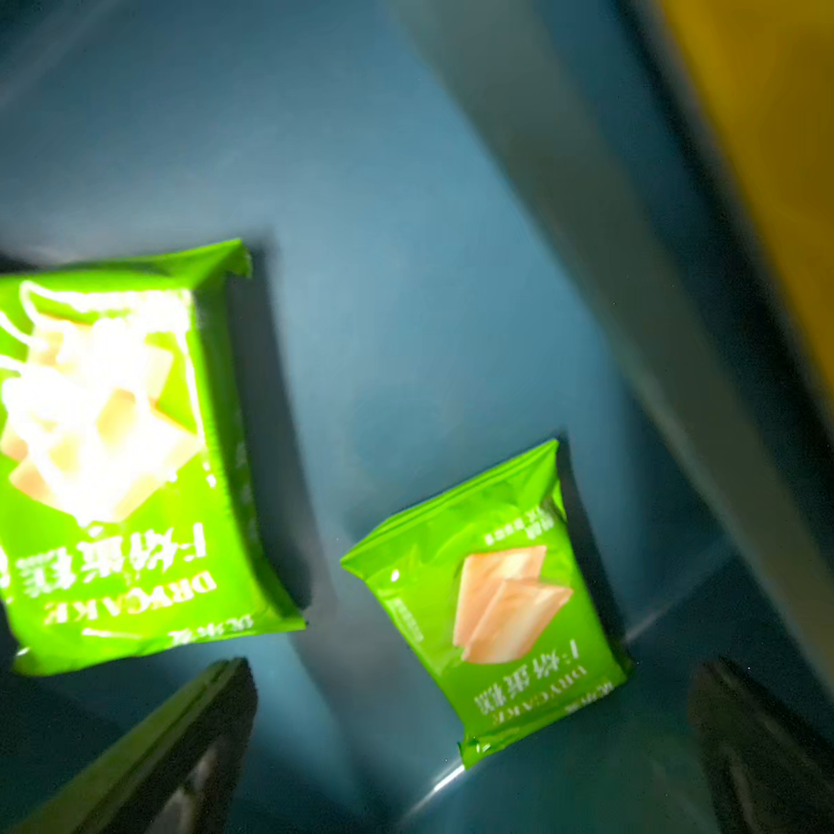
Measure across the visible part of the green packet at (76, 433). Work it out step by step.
Real span ≈ 10.0 cm
Edges: (52, 269), (110, 659)
Span in the image = √((110 − 52)² + (659 − 269)²) = 394 px
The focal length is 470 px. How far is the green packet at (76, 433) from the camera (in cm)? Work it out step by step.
Distance = focal length × real span ÷ span in the image = 470 × 10.0 ÷ 394 = 11.9 cm
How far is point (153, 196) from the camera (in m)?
0.125
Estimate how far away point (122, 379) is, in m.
0.112
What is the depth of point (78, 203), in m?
0.124
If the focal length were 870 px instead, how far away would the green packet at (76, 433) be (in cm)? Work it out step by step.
Distance = focal length × real span ÷ span in the image = 870 × 10.0 ÷ 394 = 22.1 cm
